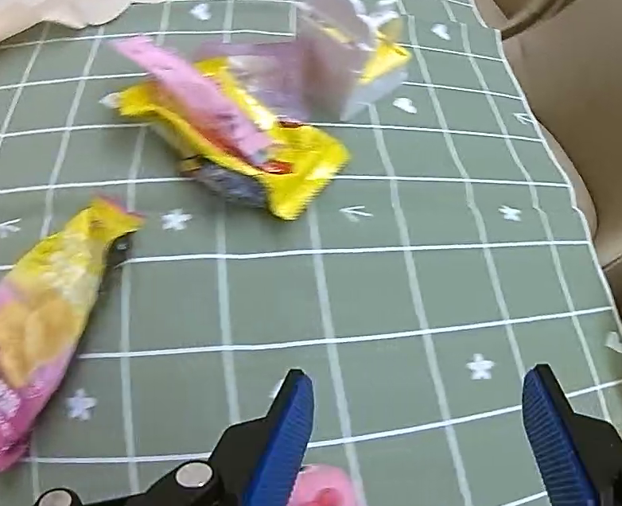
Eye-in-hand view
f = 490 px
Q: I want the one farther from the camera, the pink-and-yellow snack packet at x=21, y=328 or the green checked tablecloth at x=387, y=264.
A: The green checked tablecloth.
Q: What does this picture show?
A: It shows a gripper over a grey-green cloth with a white grid, with a few bright packets lying on it.
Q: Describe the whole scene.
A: Several colourful snack-type packets lie on a grey-green cloth with a white grid and small white star or flower shapes. Two black gripper fingers with ridged blue pads reach in from the bottom, and part of a pink object shows near the left one. A brown surface is visible at the upper right.
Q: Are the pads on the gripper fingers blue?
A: Yes, they are blue.
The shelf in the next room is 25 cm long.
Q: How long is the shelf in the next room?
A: The shelf in the next room is 25 cm long.
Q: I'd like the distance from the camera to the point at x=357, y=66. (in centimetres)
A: Approx. 26.7 cm.
